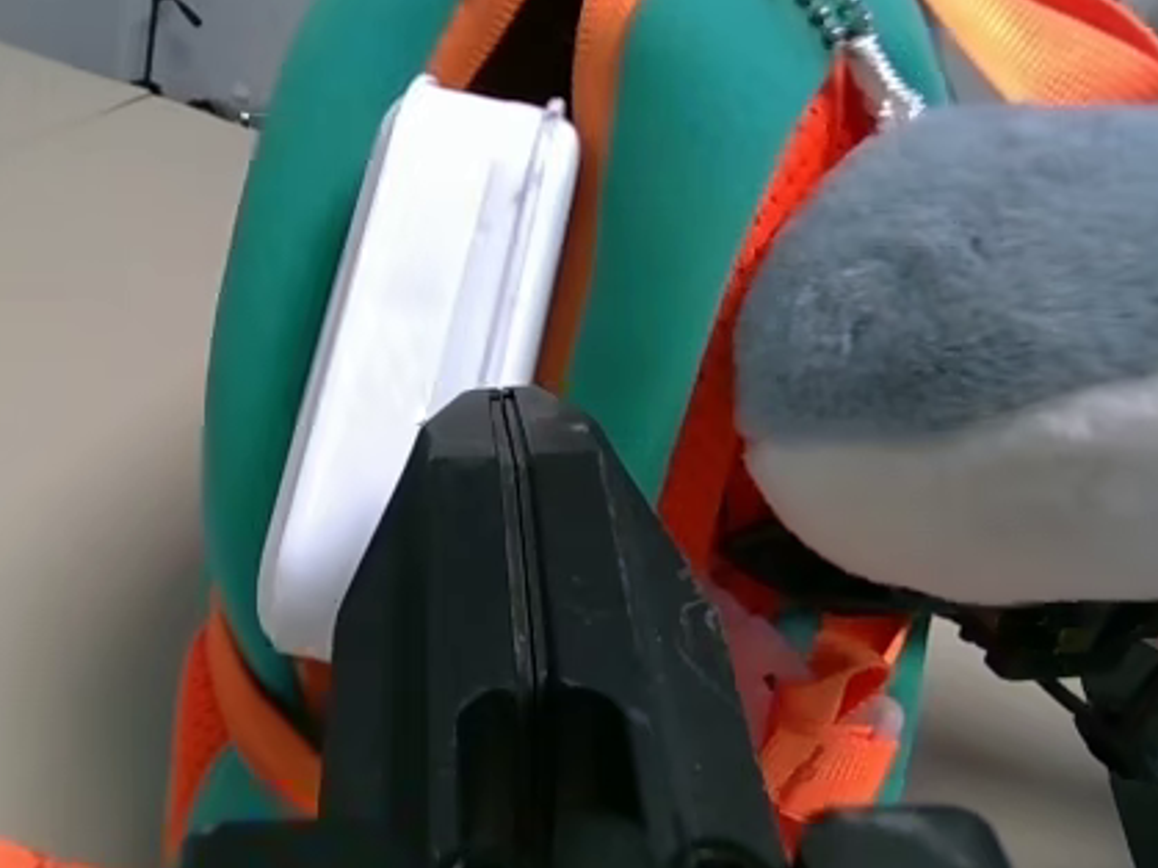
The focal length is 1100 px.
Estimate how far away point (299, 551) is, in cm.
15.9
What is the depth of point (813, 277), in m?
0.153
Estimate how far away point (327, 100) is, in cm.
18.4
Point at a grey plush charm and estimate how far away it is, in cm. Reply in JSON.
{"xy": [1023, 341], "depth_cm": 13.3}
